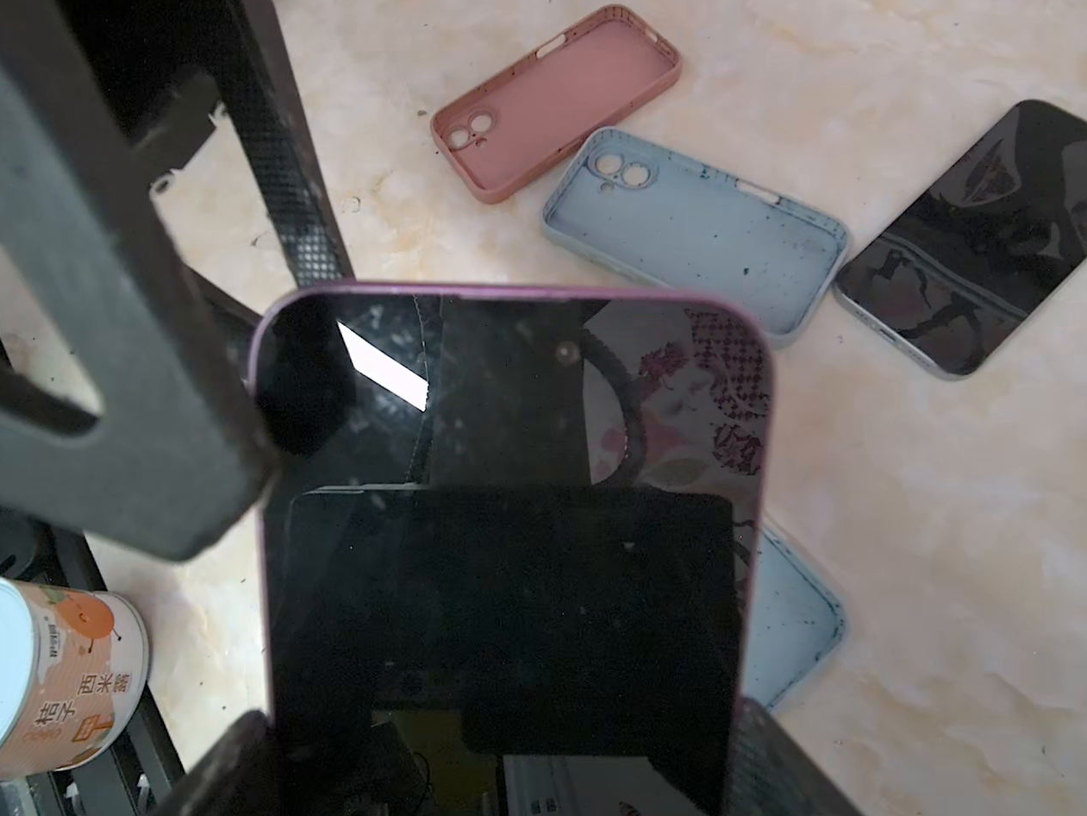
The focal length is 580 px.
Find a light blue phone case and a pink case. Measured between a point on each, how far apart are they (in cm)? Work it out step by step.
Light blue phone case: pixel (674, 223), depth ≈ 31.5 cm
Pink case: pixel (605, 65), depth ≈ 36.5 cm
Gap in the image plane ≈ 11.1 cm
Depth gap = 36.5 − 31.5 = 5.0 cm
Distance = √(gap in the image plane² + depth gap²) = √(11.1² + 5.0²) = 12.2 cm
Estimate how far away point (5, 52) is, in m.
0.046
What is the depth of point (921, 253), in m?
0.277
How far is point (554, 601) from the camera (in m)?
0.082
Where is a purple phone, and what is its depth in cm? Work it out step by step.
Location: (514, 504)
Opposite edges: (266, 617), (745, 610)
Apparent size = √((745 − 266)² + (617 − 610)²) = 479 px
Physical size ≈ 6.8 cm
Distance = focal length × physical size ÷ apparent size = 580 × 6.8 ÷ 479 = 8.2 cm
